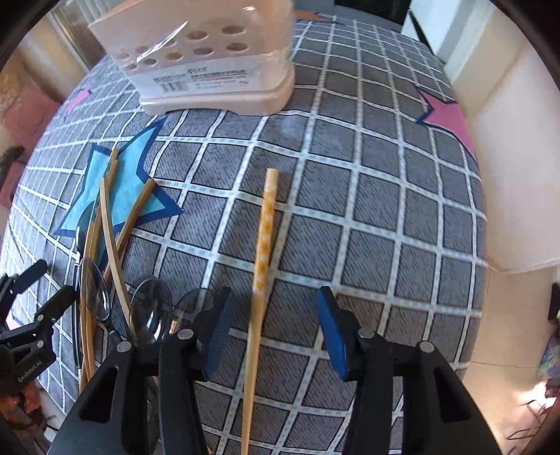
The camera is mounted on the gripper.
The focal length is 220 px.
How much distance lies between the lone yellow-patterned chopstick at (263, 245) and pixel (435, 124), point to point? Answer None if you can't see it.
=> 21.5 cm
